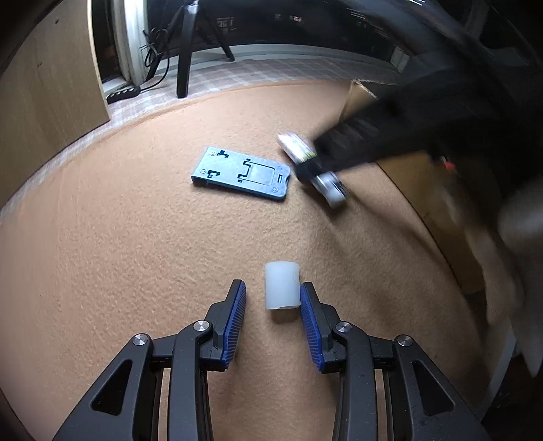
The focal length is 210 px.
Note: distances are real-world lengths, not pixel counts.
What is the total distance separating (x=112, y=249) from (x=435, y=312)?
0.275 metres

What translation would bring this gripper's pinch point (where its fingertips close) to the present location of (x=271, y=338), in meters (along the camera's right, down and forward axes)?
(-0.001, 0.031, -0.013)

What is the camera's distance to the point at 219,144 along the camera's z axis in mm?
184

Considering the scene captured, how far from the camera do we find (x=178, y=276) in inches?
4.98

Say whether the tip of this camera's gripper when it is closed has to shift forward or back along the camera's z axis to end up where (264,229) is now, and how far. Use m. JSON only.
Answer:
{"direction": "forward", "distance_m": 0.019}

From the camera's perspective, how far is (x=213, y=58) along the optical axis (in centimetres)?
30.6

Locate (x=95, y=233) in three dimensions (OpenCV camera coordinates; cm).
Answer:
(-14.9, 0.2, 12.8)

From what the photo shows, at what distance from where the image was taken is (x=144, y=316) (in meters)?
0.110

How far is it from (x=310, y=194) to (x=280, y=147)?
0.060 meters

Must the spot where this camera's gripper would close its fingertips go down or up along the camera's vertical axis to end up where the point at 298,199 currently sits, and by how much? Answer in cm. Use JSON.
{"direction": "up", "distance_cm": 6.0}

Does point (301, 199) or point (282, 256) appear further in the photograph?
point (301, 199)

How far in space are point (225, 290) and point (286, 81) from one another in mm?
324

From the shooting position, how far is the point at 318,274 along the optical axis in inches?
5.50

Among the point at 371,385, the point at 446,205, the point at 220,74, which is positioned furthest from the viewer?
the point at 220,74

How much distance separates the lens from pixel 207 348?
68mm

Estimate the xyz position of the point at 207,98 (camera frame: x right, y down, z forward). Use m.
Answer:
(-0.087, -0.176, 0.225)

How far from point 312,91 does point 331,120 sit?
0.276 feet

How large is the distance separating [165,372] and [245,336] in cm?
5.9

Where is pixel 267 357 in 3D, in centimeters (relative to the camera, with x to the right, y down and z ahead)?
(-0.4, 7.7, 11.1)

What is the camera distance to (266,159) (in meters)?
0.174

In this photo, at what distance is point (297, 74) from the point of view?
1.004 feet

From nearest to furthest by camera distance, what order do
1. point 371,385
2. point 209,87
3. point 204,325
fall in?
point 371,385 < point 204,325 < point 209,87

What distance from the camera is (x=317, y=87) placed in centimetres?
27.8

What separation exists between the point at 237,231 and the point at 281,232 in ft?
0.104

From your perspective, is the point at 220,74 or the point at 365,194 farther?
the point at 220,74

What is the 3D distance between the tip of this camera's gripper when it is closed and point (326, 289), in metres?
0.037
